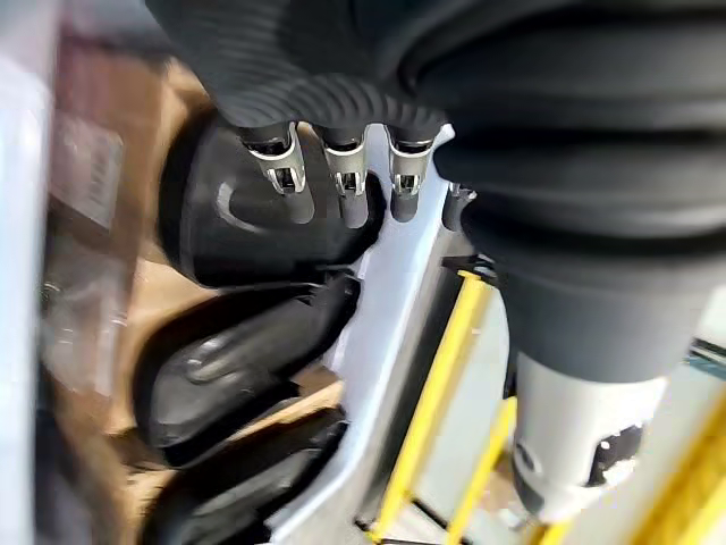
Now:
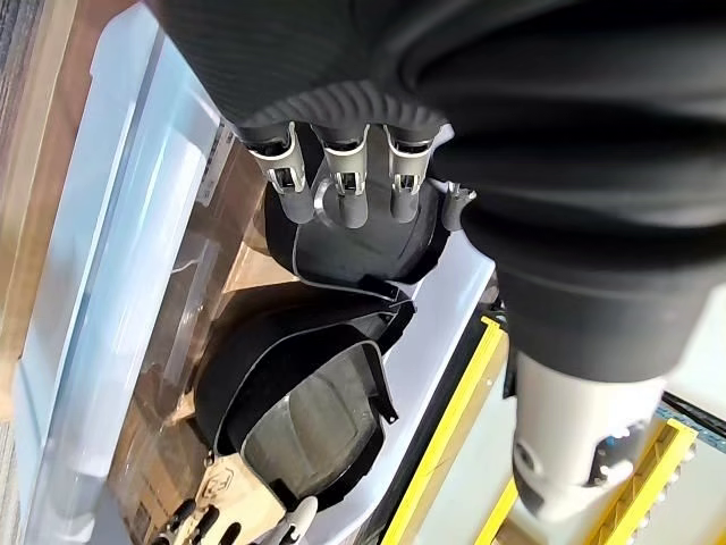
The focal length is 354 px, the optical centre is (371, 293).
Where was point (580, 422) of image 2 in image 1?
on the gripper
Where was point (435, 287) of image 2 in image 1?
[381, 261]
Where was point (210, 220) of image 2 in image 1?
[104, 237]
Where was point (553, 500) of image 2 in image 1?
on the gripper
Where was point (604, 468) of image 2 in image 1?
on the gripper
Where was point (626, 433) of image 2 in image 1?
on the gripper
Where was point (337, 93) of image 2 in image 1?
on the gripper
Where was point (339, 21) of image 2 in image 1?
on the gripper
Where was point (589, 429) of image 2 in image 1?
on the gripper
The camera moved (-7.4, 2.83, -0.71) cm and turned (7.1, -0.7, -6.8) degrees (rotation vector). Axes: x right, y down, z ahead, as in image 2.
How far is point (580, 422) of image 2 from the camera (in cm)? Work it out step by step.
Same point in image 1: it moves with the camera, so can't triangulate
Depth ≈ 6.4 cm
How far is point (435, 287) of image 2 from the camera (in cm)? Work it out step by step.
Same point in image 1: (381, 261)
Lens distortion: small
With the camera's turn undone = (381, 261) rotated by (-7.1, 0.7, 6.8) degrees = (386, 307)
Parallax in x = 386 - 435 = -49 px
Pixels from centre = 386 - 371 = 15 px
Depth = (focal length * move right - pixels from centre * move ahead) / parallax = (354 * (-7.4) - 15 * (-0.71)) / (-49) = (-2619.6 - (-10.65)) / (-49) = -2608.95 / (-49) = 53.2 cm
